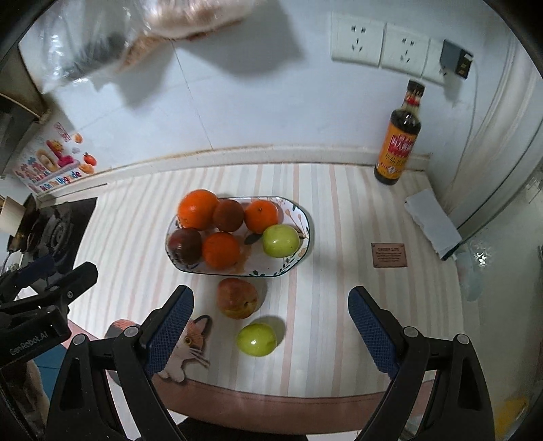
(1) What would you say the width of the green apple near [280, 239] is? Roughly is fine.
Solution: 57 mm.
(2) please estimate depth for the dark sauce bottle
Roughly is fine.
Solution: 285 mm.
(3) Find the real distance, not the image one, between the green apple near [280, 239] and the fruit plate near [253, 264]. Roughly is fine.
Solution: 72 mm.
(4) Find the depth of the fruit plate. Roughly is fine.
Solution: 359 mm.
